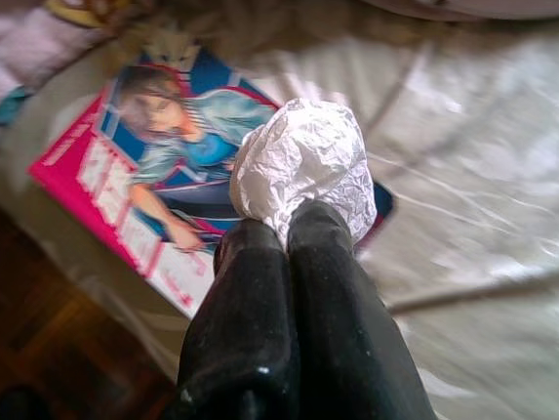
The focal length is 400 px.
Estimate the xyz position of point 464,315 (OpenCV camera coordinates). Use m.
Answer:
(0.125, 0.071, 0.267)

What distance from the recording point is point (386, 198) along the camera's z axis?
255 millimetres

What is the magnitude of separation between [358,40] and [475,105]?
0.327 feet

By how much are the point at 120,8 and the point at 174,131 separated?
97 mm

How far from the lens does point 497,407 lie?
261 millimetres

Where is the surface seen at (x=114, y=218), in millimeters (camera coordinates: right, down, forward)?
(-107, 6, 250)

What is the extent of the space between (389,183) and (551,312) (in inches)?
5.58

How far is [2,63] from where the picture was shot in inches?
10.05

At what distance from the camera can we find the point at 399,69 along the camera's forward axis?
0.948 feet

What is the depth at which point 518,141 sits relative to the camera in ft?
0.943

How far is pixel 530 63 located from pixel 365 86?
130 mm

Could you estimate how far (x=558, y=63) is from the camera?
29.8 cm

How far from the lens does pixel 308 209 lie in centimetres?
8.8

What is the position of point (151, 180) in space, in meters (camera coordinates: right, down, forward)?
(-0.085, -0.019, 0.255)

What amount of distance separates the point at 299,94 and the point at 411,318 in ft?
0.569

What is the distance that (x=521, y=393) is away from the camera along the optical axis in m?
0.264

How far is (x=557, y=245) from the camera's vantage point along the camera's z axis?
27.5 cm

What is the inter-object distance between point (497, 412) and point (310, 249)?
0.267m
